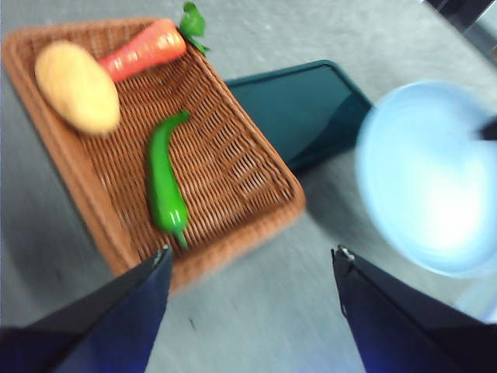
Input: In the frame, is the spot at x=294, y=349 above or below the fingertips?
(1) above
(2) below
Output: 2
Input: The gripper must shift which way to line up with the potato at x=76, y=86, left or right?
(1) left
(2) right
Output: 1
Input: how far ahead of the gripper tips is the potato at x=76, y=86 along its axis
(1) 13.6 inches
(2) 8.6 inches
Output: 2
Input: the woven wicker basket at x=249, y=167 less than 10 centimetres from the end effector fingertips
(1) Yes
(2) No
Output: 2
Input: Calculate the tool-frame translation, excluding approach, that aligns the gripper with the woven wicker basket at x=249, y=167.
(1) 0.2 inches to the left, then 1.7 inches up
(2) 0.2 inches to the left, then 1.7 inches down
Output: 2
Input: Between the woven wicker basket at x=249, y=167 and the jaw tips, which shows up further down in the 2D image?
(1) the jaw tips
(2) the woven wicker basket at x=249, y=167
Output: 1
